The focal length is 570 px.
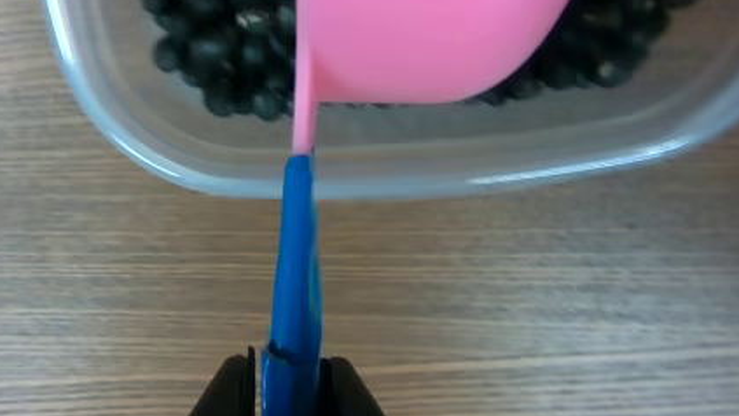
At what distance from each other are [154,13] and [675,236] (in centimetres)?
20.1

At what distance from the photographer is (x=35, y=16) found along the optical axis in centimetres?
17.3

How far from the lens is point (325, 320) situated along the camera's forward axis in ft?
0.741

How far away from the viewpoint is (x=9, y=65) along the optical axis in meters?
0.177

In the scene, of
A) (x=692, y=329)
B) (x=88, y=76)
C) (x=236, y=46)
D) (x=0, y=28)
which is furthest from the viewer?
(x=692, y=329)

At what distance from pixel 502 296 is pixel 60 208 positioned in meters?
0.172

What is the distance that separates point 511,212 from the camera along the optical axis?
219 millimetres

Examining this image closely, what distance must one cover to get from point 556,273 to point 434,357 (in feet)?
0.190

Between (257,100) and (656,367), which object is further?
(656,367)

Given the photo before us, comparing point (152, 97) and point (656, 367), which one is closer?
point (152, 97)

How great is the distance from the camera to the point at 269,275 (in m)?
0.216

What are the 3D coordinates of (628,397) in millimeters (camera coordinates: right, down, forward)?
(105, 78, 254)

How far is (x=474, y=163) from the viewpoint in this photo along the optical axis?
0.432 ft

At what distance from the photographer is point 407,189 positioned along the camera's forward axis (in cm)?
13.1

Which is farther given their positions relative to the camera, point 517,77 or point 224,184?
point 517,77

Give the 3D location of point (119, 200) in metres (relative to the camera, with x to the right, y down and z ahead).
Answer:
(-0.092, -0.003, 0.199)

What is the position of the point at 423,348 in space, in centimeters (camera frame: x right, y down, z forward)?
(2.1, 5.6, 23.5)

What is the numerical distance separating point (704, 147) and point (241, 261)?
17.3 centimetres

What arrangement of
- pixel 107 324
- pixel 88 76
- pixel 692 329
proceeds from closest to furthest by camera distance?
1. pixel 88 76
2. pixel 107 324
3. pixel 692 329

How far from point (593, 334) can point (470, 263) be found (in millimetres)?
61

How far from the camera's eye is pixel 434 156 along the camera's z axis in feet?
0.435

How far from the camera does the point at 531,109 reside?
0.159m

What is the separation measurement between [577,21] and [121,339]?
0.195 meters
